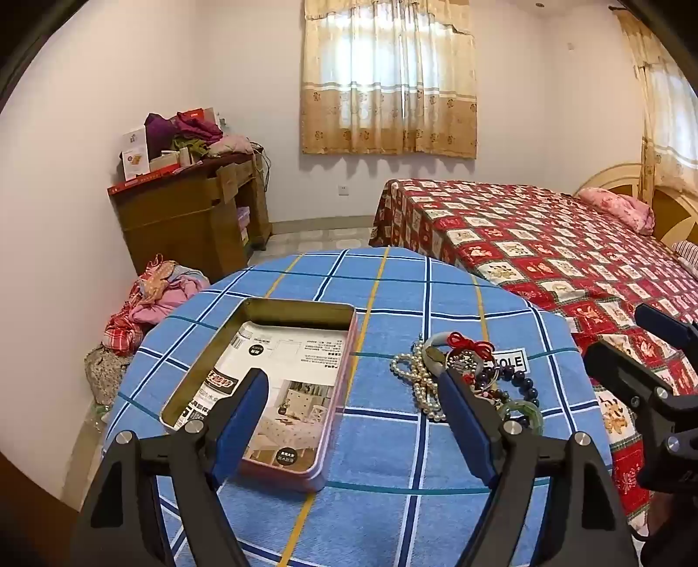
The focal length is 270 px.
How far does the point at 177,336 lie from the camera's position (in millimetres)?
313

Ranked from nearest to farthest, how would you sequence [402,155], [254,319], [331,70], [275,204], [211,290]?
[254,319] → [211,290] → [331,70] → [402,155] → [275,204]

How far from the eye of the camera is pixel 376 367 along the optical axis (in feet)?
0.943

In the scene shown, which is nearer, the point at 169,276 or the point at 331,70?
the point at 169,276

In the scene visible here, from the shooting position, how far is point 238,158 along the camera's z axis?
4.296 ft

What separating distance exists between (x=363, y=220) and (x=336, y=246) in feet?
1.547

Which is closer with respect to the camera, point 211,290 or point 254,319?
point 254,319

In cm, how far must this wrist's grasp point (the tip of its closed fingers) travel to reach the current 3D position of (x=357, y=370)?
16.0

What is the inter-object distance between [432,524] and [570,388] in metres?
0.205

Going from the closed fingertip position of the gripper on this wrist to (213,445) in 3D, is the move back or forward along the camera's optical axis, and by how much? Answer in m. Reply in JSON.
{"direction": "back", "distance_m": 0.069}

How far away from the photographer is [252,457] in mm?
195

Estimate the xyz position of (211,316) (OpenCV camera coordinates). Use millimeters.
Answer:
(-204, 23, 352)

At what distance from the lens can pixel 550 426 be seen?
0.604 feet

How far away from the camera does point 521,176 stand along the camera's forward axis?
6.711 ft

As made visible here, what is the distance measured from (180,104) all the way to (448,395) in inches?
89.01

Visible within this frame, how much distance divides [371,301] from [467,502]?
28.5 centimetres

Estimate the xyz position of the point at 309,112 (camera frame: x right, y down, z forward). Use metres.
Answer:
(-0.330, -1.442, 1.675)

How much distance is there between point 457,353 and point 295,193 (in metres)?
2.169

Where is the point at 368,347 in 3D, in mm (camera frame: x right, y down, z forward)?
(20, 55, 313)

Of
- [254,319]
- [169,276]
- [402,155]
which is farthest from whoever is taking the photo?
[402,155]

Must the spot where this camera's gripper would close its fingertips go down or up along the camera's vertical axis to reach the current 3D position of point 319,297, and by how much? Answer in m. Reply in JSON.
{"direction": "up", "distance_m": 0.039}

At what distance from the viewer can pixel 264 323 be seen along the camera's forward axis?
1.126ft

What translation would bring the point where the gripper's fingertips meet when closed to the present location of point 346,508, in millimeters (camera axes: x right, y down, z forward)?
(-4, 123, 29)

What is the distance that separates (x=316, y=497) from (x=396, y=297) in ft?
0.921

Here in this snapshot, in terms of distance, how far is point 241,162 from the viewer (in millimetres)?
1399

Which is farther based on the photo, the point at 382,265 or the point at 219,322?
the point at 382,265

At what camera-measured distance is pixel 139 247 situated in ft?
3.405
